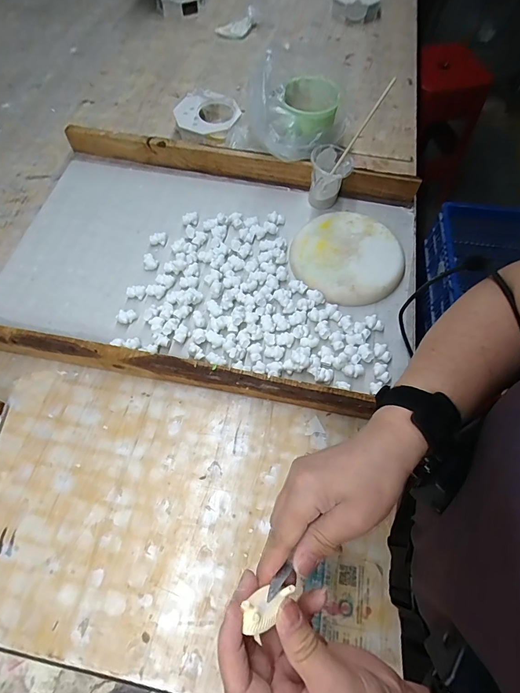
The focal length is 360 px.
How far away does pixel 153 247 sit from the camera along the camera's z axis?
545mm

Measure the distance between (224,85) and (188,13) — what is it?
29.7cm

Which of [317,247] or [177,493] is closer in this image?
[177,493]

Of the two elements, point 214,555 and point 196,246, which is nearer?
point 214,555

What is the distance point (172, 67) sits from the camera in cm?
74.9

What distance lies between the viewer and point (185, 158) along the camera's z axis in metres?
0.601

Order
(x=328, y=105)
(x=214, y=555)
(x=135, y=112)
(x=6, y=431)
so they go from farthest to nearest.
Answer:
(x=135, y=112) > (x=328, y=105) > (x=6, y=431) > (x=214, y=555)

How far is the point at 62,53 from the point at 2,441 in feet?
2.626

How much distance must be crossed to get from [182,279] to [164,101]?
1.444ft

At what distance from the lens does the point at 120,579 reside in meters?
0.370

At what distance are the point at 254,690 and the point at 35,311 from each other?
49.3 centimetres

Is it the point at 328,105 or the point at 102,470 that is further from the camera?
the point at 328,105

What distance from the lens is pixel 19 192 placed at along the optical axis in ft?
1.987

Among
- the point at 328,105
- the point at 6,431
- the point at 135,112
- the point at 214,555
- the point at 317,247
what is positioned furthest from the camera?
the point at 135,112

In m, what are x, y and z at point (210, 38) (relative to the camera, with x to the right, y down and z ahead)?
(-0.108, -0.670, 0.792)

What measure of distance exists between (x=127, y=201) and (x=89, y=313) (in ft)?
0.703

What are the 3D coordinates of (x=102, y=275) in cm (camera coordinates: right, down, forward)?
(-23.1, -10.4, 53.3)

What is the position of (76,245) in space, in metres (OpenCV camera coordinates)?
(-0.276, -0.153, 0.548)

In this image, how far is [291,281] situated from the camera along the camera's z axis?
0.511 m

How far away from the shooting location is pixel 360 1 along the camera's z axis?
75.7 centimetres

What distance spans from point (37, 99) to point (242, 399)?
2.361 feet

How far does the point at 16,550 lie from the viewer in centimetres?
38.1

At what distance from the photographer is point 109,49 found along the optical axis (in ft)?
2.521
